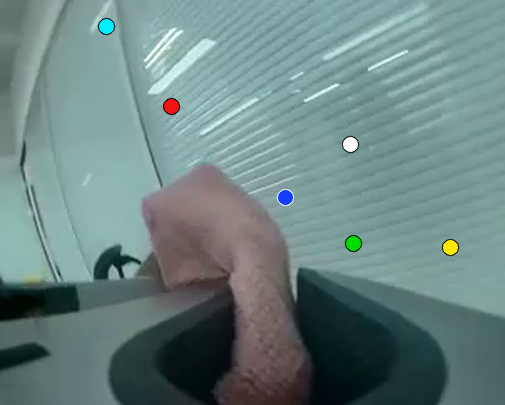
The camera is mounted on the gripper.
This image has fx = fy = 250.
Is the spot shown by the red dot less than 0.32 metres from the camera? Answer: nope
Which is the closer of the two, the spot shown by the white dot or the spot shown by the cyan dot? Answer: the spot shown by the white dot
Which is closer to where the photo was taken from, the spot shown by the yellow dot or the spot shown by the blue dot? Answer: the spot shown by the yellow dot
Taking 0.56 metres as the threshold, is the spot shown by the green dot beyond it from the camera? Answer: nope
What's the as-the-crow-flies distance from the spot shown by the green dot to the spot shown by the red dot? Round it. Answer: 0.53 metres
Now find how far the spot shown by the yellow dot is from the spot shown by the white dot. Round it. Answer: 0.23 metres
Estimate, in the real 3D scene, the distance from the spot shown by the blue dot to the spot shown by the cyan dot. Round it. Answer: 0.89 metres
